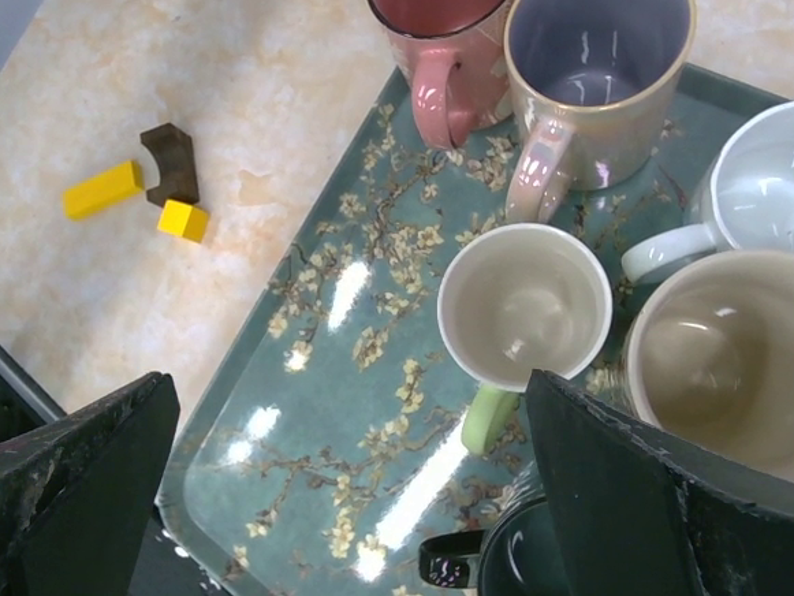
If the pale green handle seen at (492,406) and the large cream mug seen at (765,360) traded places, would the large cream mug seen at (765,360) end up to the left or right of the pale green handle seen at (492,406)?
left
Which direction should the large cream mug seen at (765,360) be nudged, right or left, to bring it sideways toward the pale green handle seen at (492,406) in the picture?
left
